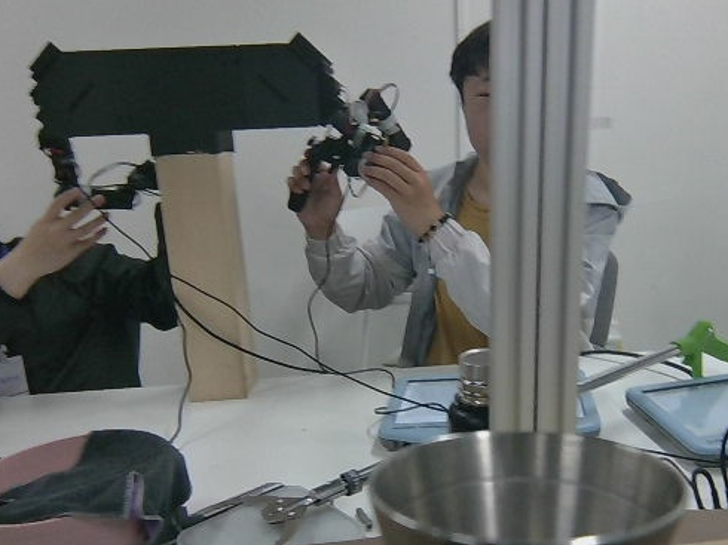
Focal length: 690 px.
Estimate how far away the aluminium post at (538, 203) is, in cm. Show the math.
Physical size ≈ 6.2 cm
Edge pixels: (494, 203), (586, 203)
Size in pixels = 586 − 494 = 92 px
Depth = focal length × physical size / size in pixels = 690 × 6.2 / 92 = 46.5 cm
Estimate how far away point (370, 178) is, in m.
1.073
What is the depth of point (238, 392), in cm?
112.4
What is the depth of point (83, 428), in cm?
104.0
